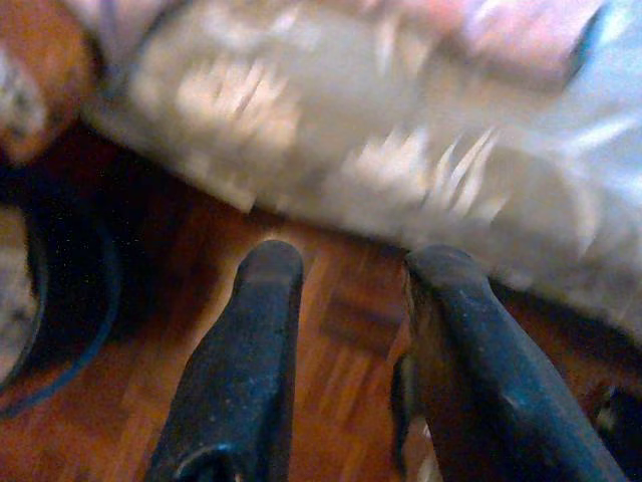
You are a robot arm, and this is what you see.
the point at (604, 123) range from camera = 256 millimetres
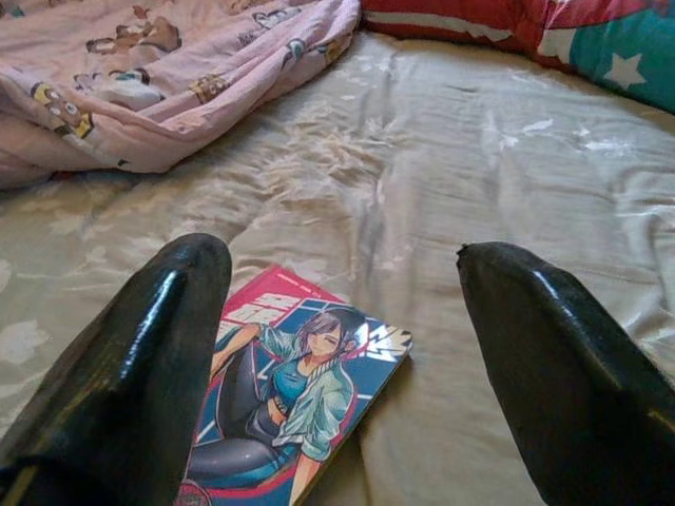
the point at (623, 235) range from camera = 450 millimetres
